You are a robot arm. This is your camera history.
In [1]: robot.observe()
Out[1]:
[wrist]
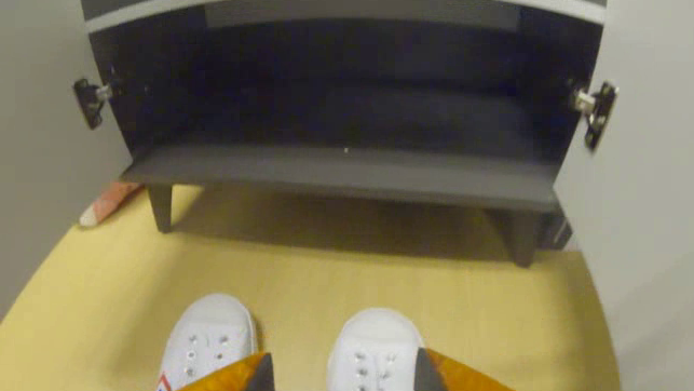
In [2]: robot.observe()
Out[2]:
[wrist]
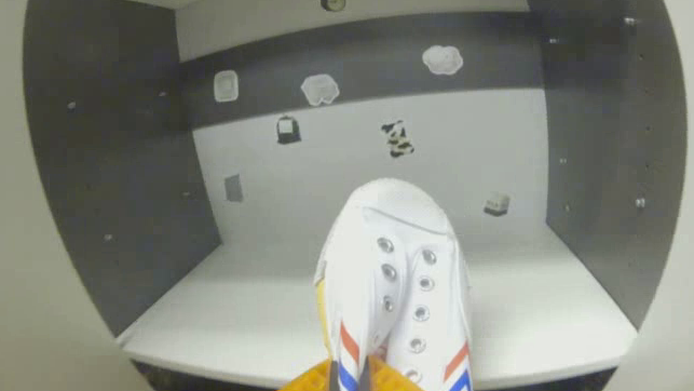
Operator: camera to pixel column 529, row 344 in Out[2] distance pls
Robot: It's about 23.4 centimeters away.
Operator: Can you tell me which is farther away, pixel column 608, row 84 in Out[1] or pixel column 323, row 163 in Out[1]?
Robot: The more distant is pixel column 323, row 163 in Out[1].
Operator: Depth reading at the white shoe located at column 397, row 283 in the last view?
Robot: Approximately 13.8 centimeters.
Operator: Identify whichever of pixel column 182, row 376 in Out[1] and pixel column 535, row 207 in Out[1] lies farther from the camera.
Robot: It would be pixel column 535, row 207 in Out[1].
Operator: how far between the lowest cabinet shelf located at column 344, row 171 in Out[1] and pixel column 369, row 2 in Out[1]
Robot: Estimated: 33.8 centimeters.
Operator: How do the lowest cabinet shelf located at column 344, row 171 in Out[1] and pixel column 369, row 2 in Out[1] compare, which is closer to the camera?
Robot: The lowest cabinet shelf located at column 344, row 171 in Out[1], I think.
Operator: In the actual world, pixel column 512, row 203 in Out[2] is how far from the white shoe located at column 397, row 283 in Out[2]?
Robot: Best guess: 37.5 centimeters.
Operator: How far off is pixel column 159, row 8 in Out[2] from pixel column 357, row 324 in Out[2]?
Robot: It comes to 55.5 centimeters.
